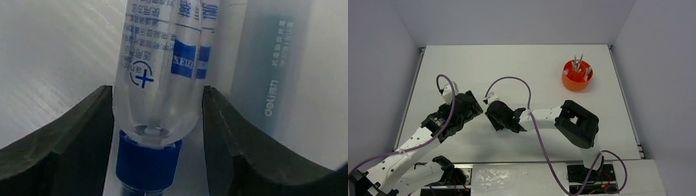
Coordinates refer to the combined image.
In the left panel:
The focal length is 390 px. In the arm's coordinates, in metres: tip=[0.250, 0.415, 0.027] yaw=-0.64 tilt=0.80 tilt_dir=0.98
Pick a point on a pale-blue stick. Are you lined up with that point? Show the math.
Pale-blue stick: pixel (274, 49)
Going straight down, the gripper lands at: (156, 97)
Error right in the image ≈ 0.043 m
Error up in the image ≈ 0.019 m
Image right, in the arm's axes = (cos(yaw), sin(yaw)) = (cos(-0.64), sin(-0.64)) = (0.802, -0.597)
Image up, in the arm's axes = (-sin(yaw), cos(yaw)) = (0.597, 0.802)
Move = error right × image right + error up × image up = 0.043 × (0.802, -0.597) + 0.019 × (0.597, 0.802) = (0.046, -0.010) m
Target = tip + move = (0.250, 0.415) + (0.046, -0.010) = (0.296, 0.405) m
Distance to move = √(0.046² + (-0.010)²) = 0.047 m
Lined up (within 0.02 m)? 0.047 ≥ 0.02, so no
